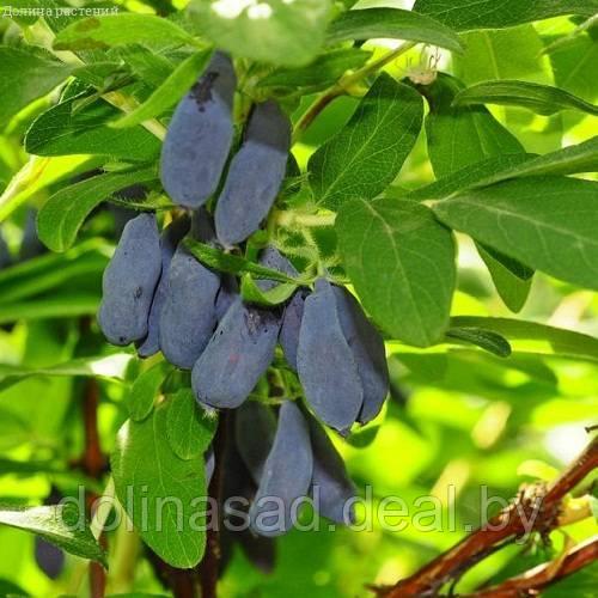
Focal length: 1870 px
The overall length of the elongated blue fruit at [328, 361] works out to 2.7 cm.
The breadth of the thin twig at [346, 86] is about 0.3 cm.
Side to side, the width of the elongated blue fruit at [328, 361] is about 1.0 cm.
